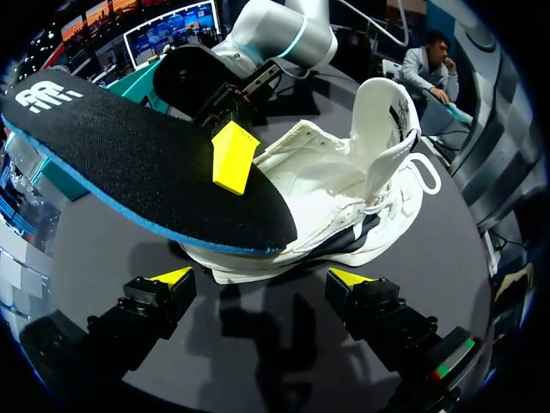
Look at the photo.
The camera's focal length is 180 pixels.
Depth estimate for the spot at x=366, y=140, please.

about 12.4 cm

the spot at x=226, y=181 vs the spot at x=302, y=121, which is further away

the spot at x=302, y=121

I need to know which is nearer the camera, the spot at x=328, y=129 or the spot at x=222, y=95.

the spot at x=222, y=95

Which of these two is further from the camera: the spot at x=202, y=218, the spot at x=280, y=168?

the spot at x=280, y=168

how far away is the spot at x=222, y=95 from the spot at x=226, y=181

about 8.9 cm

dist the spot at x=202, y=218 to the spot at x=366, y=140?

about 13.1 cm

